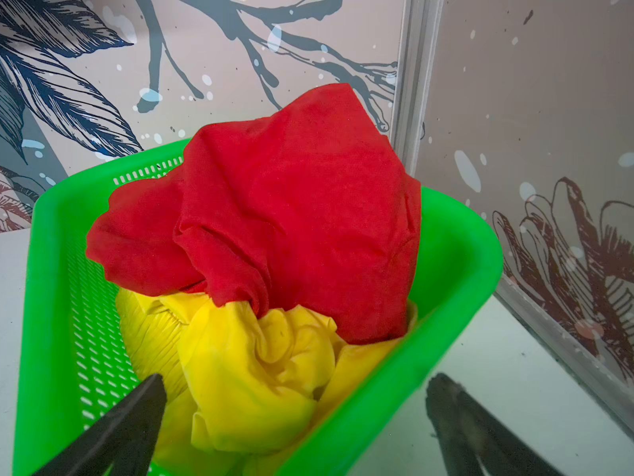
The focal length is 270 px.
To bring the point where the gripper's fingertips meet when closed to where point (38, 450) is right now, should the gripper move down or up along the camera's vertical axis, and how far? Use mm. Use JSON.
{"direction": "down", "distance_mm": 28}

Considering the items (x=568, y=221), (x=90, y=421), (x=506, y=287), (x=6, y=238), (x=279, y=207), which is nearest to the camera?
(x=90, y=421)

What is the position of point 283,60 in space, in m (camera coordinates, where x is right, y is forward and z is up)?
(-0.052, 0.398, 0.253)

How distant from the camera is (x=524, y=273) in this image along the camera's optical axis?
12.55 inches

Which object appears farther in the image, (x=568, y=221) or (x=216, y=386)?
(x=568, y=221)

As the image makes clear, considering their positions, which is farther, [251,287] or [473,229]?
[473,229]

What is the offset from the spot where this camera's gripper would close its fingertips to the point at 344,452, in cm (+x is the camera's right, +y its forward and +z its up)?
(1.8, 0.5, -2.4)

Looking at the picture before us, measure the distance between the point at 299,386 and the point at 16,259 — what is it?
44.6 cm

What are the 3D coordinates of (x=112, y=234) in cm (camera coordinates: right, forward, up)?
(-12.8, 15.8, 0.2)

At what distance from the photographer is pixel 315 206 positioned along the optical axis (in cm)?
18.6

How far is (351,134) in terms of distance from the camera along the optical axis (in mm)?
192

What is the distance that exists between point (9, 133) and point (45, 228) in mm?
306

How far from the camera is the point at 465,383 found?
20.6cm

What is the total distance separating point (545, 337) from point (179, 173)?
360 millimetres

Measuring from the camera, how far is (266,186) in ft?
0.625

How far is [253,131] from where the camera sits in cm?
20.9

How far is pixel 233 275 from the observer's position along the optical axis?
14.4 cm

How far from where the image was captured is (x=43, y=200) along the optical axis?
240 millimetres

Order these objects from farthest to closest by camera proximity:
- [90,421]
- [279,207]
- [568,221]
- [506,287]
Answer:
[506,287]
[568,221]
[279,207]
[90,421]

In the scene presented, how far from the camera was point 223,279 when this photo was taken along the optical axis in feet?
0.459

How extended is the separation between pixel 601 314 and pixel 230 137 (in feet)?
1.144

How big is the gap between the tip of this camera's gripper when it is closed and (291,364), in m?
0.042

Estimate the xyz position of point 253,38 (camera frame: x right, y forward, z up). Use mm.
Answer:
(-93, 376, 270)

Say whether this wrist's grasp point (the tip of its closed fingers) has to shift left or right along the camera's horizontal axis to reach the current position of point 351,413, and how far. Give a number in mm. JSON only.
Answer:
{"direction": "right", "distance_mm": 21}

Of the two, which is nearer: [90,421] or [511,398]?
[90,421]

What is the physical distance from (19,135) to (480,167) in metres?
0.651

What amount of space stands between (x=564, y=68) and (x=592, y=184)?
9.6 cm
